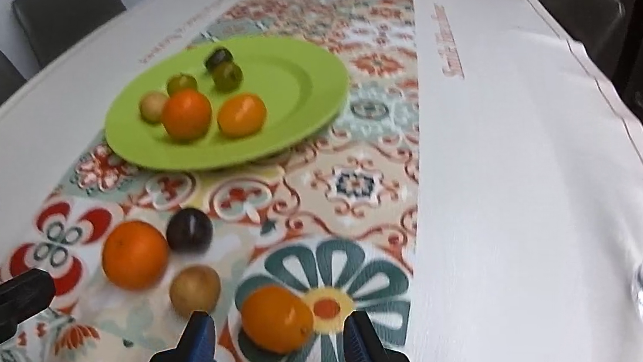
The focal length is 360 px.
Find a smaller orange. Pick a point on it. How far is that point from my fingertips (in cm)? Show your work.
Where the fingertips would meet: pixel (282, 322), depth ≈ 12.9 cm
Smaller orange: pixel (134, 257), depth ≈ 18.3 cm
Ahead = object depth - fingertip depth = 18.3 - 12.9 = 5.4 cm
Right of the fingertips ≈ -7.9 cm
Down from the fingertips ≈ -1.8 cm
Straight-line distance = √(ahead² + right² + down²) = √(5.4² + (-7.9)² + (-1.8)²) = 9.7 cm
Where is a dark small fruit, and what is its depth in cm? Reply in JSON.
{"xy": [219, 54], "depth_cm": 33.7}
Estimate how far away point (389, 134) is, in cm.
26.8
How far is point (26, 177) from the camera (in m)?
0.298
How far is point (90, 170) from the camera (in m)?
0.285
